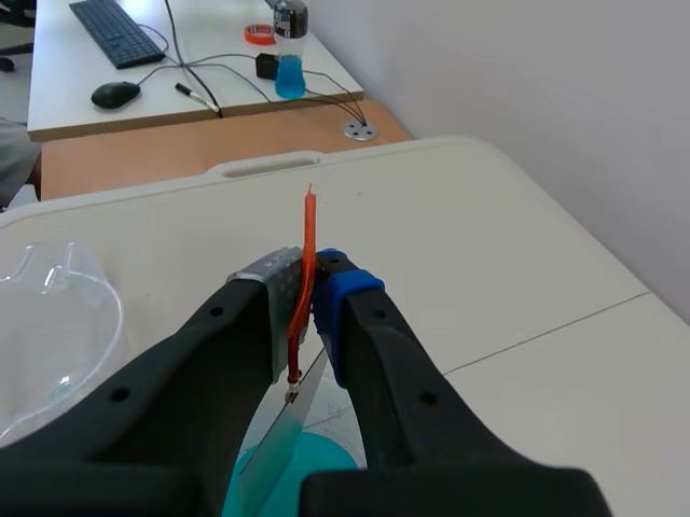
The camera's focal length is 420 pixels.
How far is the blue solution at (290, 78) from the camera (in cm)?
85.0
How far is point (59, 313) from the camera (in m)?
0.258
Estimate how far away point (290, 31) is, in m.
0.824
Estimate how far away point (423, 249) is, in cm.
38.3
